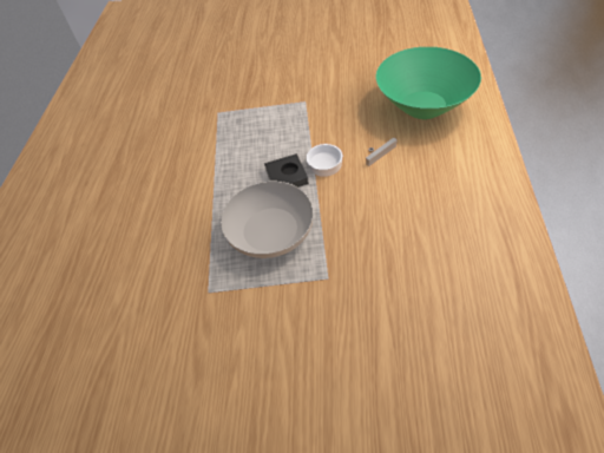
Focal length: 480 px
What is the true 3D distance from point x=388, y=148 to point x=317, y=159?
14.3 cm.

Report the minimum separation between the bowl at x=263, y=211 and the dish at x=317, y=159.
7.4 cm.

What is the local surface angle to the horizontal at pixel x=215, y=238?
3 degrees.

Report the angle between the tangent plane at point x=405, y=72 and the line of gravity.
39 degrees.

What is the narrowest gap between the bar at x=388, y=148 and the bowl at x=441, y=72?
6.0 cm.

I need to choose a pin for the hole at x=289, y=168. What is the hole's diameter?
3.5 cm.

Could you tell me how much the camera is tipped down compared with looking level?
52 degrees.

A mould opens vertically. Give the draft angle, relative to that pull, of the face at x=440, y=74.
40 degrees.

